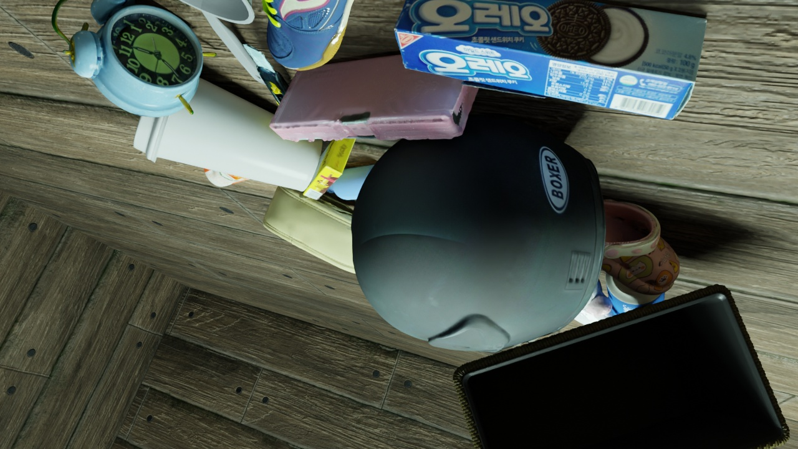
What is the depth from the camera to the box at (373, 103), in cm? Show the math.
Edges: (282, 96), (475, 96)
True size across the line of sight ~ 19.4 cm
Apparent size = 475 - 282 = 193 px
Focal length ~ 570 px
Depth = focal length * true size / apparent size = 570 * 19.4 / 193 = 57.3 cm
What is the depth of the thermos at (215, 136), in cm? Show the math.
Edges: (139, 118), (320, 156)
True size across the line of sight ~ 24.7 cm
Apparent size = sqrt((320 - 139)**2 + (156 - 118)**2) = 185 px
Depth = focal length * true size / apparent size = 570 * 24.7 / 185 = 76.1 cm
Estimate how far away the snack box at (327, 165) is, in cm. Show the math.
Edges: (346, 138), (314, 199)
True size across the line of sight ~ 9.9 cm
Apparent size = sqrt((346 - 314)**2 + (199 - 138)**2) = 69 px
Depth = focal length * true size / apparent size = 570 * 9.9 / 69 = 81.8 cm
